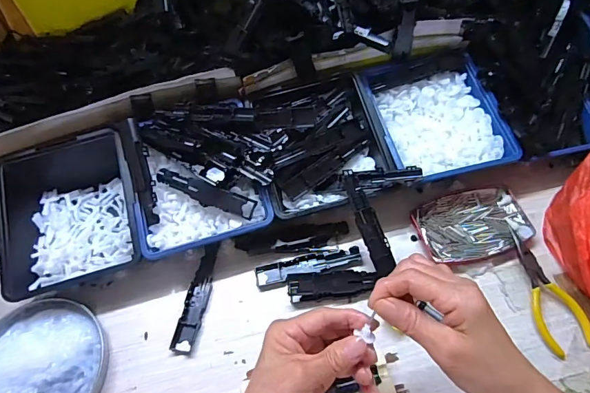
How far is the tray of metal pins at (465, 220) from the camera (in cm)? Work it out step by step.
Edges: (422, 241), (521, 209)
True span ≈ 12.2 cm
Span in the image = √((521 − 422)² + (241 − 209)²) = 104 px
Focal length ≈ 390 px
Depth = focal length × true span ÷ span in the image = 390 × 12.2 ÷ 104 = 45.8 cm
